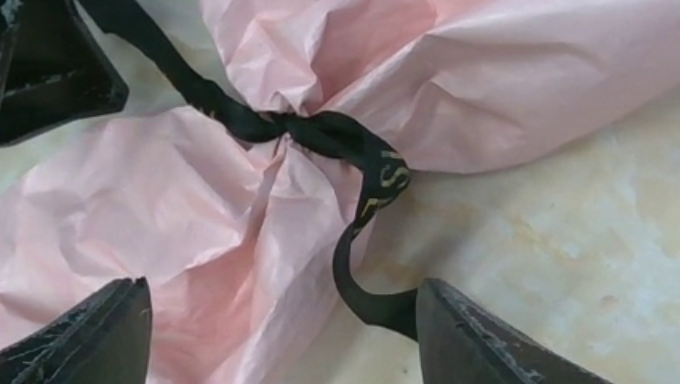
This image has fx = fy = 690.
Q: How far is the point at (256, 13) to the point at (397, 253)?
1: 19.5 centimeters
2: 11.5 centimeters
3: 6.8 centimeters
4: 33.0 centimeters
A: 2: 11.5 centimeters
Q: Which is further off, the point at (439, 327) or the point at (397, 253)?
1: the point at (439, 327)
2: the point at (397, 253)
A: 2: the point at (397, 253)
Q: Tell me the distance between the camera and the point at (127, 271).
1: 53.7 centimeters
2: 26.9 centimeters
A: 2: 26.9 centimeters
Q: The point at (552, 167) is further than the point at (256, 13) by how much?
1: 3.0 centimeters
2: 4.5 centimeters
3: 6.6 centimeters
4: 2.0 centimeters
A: 2: 4.5 centimeters
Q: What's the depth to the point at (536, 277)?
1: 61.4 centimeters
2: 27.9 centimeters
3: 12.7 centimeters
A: 2: 27.9 centimeters
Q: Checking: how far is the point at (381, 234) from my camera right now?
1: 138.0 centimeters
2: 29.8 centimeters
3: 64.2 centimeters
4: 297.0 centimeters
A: 2: 29.8 centimeters
